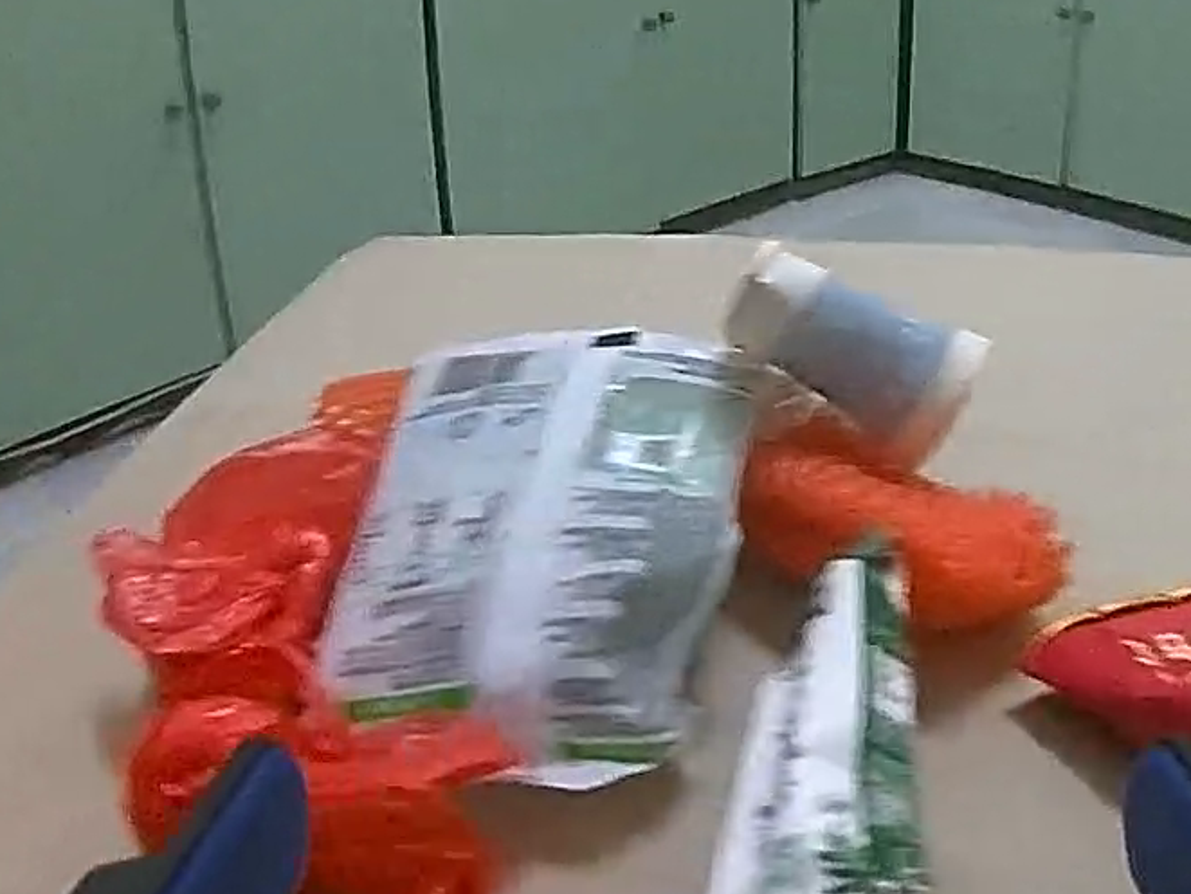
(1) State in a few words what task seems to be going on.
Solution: Picking up items from a table
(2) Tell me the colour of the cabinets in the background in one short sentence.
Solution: The cabinets are green.
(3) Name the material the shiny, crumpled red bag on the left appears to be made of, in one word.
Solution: Plastic
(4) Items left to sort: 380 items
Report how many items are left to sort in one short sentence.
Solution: There are 380 items left to sort.
(5) What would a ruler say the blue-white cup at (x=867, y=352) is, lengthwise?
Solution: Around 7.6 centimetres, longest side.
(6) How much is the width of the blue-white cup at (x=867, y=352)?
Solution: roughly 3.6 centimetres
